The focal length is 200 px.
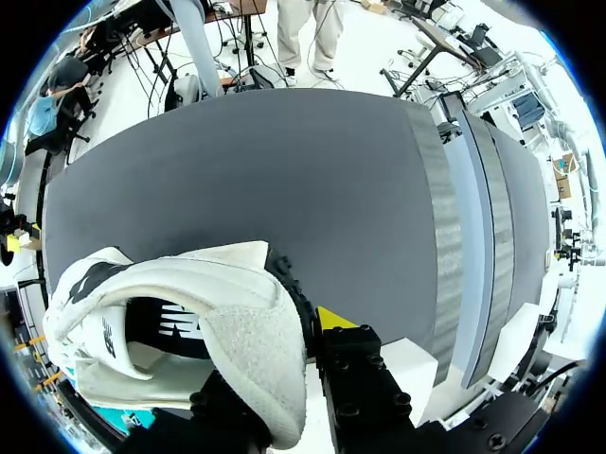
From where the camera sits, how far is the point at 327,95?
0.428 metres

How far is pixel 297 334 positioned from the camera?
81 mm

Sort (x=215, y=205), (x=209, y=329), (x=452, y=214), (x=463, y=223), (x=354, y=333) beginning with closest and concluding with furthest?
(x=209, y=329) → (x=354, y=333) → (x=215, y=205) → (x=452, y=214) → (x=463, y=223)

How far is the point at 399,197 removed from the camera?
1.424 feet

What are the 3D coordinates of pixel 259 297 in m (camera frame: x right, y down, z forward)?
(-0.017, 0.027, 0.078)

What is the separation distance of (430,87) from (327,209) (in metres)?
1.545

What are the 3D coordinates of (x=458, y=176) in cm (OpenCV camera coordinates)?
(67.7, -23.9, 64.0)

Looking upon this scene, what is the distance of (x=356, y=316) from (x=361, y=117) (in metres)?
0.483

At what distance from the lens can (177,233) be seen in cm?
37.5

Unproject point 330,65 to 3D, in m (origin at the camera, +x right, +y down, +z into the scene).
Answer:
(0.237, -1.336, 1.182)

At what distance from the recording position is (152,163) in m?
0.372

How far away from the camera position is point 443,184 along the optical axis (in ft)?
1.494

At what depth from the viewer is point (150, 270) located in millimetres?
73

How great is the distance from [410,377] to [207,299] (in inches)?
16.57

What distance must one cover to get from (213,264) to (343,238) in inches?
13.89

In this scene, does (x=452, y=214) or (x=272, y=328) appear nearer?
(x=272, y=328)

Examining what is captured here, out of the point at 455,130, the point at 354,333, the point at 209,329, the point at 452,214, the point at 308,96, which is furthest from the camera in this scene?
the point at 455,130

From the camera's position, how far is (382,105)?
1.462 feet

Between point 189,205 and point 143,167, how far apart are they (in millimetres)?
190

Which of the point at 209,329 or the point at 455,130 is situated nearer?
the point at 209,329

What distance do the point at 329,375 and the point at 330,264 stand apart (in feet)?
1.151

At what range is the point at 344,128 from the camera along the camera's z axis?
42.8cm

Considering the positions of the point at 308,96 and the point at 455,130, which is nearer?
the point at 308,96
